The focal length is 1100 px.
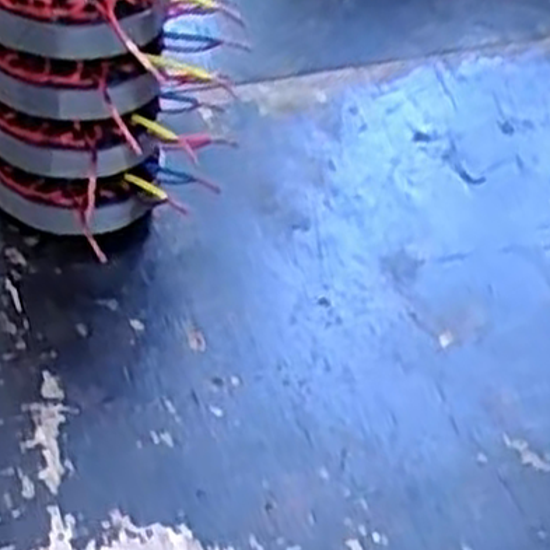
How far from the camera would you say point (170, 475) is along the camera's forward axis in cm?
45.0

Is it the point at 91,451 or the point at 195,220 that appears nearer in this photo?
the point at 91,451

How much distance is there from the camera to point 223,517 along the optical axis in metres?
0.436

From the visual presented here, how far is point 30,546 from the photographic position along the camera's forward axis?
16.16 inches

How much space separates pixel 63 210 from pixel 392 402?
7.18 inches

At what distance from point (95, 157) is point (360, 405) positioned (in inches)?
6.45

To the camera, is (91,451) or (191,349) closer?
(91,451)

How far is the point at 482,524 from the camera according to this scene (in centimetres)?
45.4

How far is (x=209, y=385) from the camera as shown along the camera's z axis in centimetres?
48.6

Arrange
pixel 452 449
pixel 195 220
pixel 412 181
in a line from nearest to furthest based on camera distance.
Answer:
pixel 452 449
pixel 195 220
pixel 412 181

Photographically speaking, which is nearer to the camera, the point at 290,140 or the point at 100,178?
the point at 100,178

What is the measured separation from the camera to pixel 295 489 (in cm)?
45.2

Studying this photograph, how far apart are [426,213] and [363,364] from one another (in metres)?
0.128

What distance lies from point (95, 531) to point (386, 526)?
11.7cm

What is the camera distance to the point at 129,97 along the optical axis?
0.504 m

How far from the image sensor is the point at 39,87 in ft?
1.611

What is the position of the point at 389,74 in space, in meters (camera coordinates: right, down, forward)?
(0.070, -0.123, 0.702)

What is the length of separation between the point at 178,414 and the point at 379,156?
0.233 metres

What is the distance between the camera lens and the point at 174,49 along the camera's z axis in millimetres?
511

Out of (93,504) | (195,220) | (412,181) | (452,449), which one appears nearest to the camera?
(93,504)

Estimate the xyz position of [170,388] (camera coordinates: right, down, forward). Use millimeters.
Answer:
(-46, 50, 484)

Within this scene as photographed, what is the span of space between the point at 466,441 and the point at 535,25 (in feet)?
1.244

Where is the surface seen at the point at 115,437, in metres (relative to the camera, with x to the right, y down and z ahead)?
(-0.067, 0.069, 0.460)
